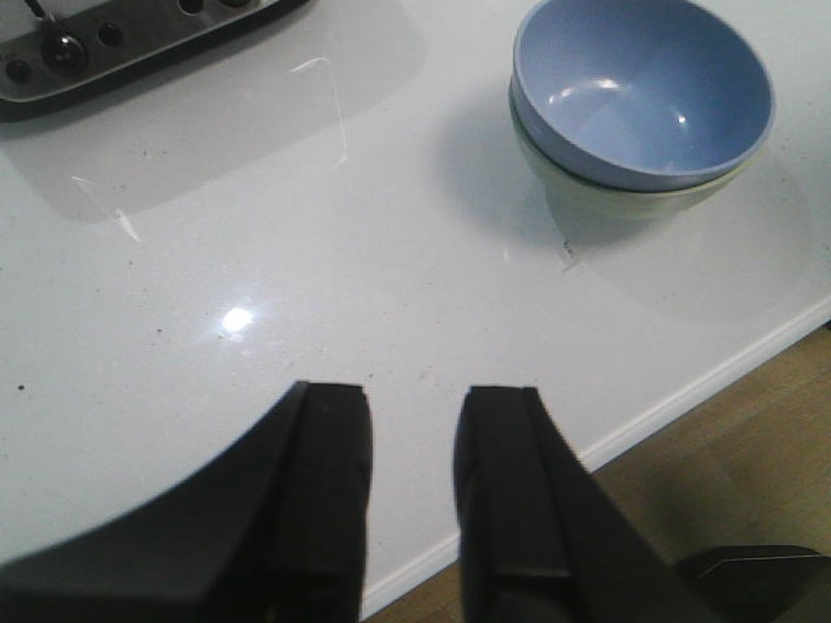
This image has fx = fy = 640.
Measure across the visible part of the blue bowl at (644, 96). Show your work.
Real size ≈ 13.2 cm
Edge pixels: (512, 96), (773, 96)
Apparent size = 773 − 512 = 261 px
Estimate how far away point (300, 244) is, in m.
0.378
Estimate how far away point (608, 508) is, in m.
0.083
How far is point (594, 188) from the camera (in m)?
0.310
